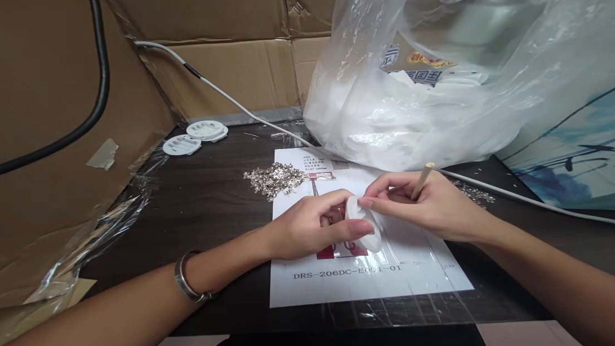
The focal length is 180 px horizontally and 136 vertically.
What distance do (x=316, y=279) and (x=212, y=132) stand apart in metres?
0.38

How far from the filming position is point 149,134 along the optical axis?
334mm

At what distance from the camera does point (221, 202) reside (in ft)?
0.87

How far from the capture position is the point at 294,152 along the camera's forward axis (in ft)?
1.10

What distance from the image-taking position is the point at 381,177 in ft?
0.60

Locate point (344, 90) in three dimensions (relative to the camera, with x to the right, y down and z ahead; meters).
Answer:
(0.046, -0.135, 0.218)

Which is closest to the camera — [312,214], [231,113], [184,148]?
[312,214]

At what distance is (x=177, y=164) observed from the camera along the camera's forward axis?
0.34 meters

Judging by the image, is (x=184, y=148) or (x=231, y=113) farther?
(x=231, y=113)

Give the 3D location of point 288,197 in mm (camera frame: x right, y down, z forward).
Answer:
(-28, 49, 267)

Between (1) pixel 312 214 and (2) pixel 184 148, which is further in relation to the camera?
(2) pixel 184 148

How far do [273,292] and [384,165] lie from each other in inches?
9.98

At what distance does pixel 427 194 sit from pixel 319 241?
111 millimetres

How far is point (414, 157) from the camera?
252 millimetres

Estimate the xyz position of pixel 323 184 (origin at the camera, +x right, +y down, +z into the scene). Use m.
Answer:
(0.027, 0.024, 0.281)

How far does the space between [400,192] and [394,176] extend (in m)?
0.04

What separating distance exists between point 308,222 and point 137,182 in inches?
12.78

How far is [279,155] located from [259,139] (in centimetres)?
7.9

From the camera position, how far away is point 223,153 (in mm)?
347

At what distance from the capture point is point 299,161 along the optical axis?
31.9 centimetres

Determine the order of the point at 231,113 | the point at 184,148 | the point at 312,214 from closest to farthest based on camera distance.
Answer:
the point at 312,214 < the point at 184,148 < the point at 231,113

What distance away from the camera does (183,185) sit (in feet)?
0.96
